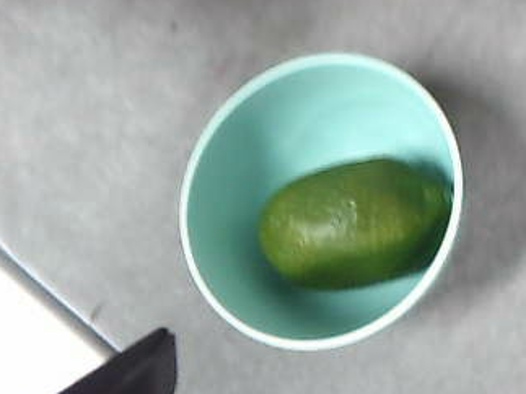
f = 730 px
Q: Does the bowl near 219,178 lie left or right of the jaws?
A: left
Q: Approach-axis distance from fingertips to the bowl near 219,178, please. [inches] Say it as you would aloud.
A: eight inches
